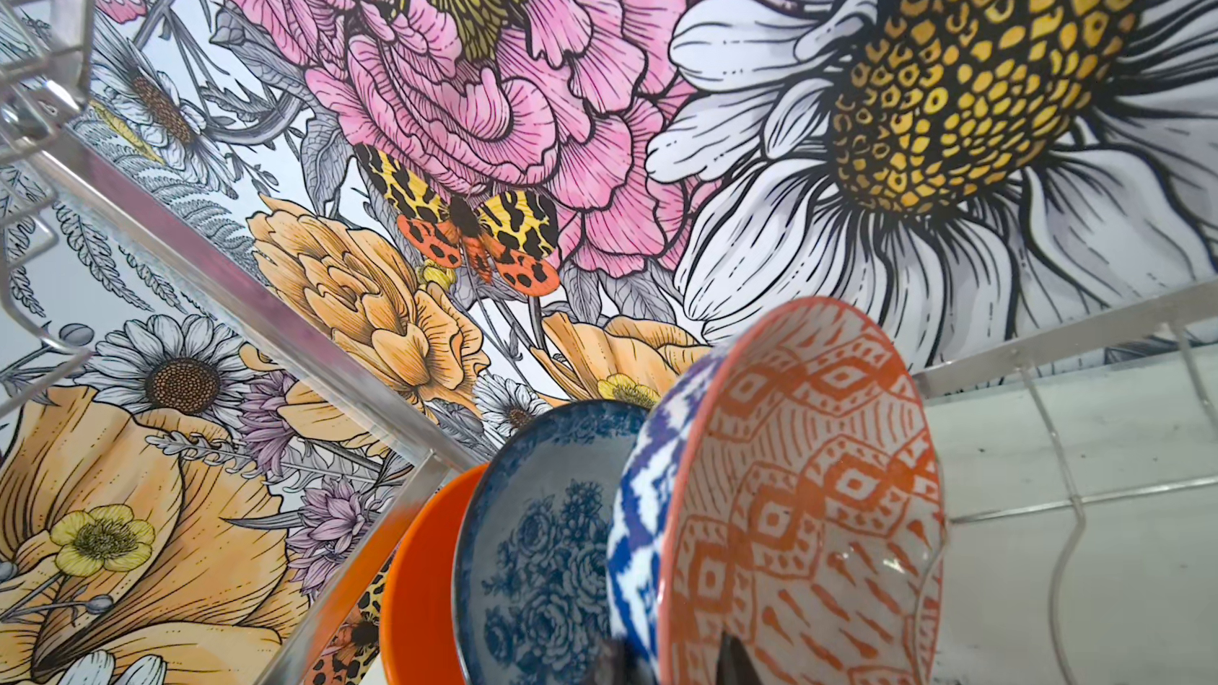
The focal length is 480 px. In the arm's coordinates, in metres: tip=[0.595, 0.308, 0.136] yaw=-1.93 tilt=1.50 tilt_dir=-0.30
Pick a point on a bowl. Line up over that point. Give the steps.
Bowl: at (532, 541)
Where the gripper would land: (664, 666)
Error right in the image ≈ -0.070 m
Error up in the image ≈ 0.074 m
Image right, in the arm's axes = (cos(yaw), sin(yaw)) = (cos(-1.93), sin(-1.93)) = (-0.352, -0.936)
Image up, in the arm's axes = (-sin(yaw), cos(yaw)) = (0.936, -0.352)
Move = error right × image right + error up × image up = -0.070 × (-0.352, -0.936) + 0.074 × (0.936, -0.352) = (0.094, 0.039) m
New position = tip + move = (0.595, 0.308) + (0.094, 0.039) = (0.689, 0.347) m
Length of the move = √(0.094² + 0.039²) = 0.102 m
Already lined up (within 0.02 m)? 0.102 ≥ 0.02, so no
